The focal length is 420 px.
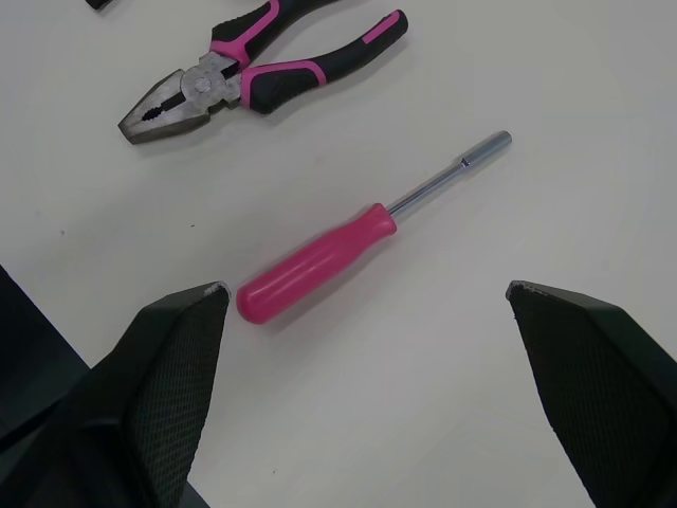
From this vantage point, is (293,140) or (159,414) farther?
(293,140)

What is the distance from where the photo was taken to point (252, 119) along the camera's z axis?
21.0 cm

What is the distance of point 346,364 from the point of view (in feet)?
0.693

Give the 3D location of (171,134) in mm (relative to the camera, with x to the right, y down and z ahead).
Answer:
(-81, -61, 199)

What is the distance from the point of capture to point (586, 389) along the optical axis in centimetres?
7.3

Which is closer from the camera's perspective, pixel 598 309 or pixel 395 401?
pixel 598 309

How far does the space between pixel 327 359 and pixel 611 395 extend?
15.4cm

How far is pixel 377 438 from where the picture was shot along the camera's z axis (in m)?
0.211

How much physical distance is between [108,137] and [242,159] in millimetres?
65

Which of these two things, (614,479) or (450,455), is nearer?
(614,479)

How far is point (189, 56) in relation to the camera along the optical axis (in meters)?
0.207

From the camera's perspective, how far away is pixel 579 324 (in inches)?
2.99

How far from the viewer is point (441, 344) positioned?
0.717 feet

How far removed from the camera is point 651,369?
0.204 ft

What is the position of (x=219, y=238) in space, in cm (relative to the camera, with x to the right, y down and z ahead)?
(-6.0, -1.1, 20.6)

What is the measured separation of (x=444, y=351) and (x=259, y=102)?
0.518ft

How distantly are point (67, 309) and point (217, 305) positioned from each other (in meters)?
0.143
